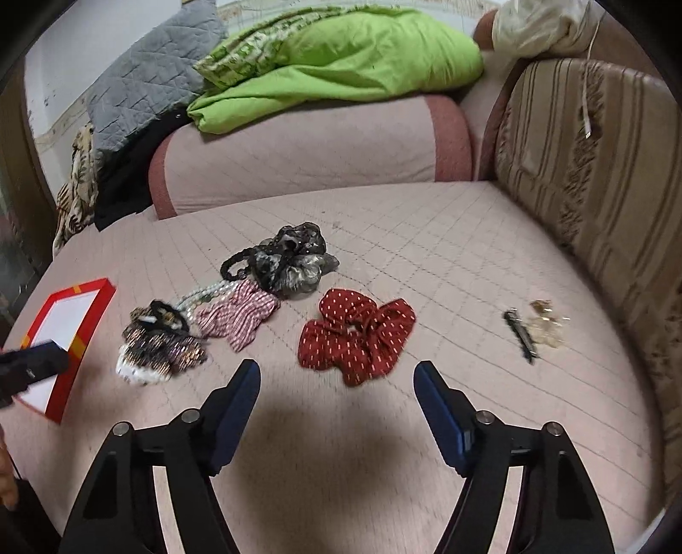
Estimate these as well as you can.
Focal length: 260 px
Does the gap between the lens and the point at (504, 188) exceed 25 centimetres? Yes
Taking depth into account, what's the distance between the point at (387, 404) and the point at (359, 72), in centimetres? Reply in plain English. The 3D distance between the point at (387, 404) and the point at (359, 72) comes to 54.6 centimetres.
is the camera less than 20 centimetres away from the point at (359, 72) No
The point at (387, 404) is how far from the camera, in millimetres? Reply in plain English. The point at (387, 404) sits 190 millimetres from the camera.
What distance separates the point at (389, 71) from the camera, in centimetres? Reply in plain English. The camera sees the point at (389, 71) at a depth of 37.5 centimetres.
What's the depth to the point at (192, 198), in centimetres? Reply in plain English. The distance from the camera to the point at (192, 198) is 52.1 centimetres.
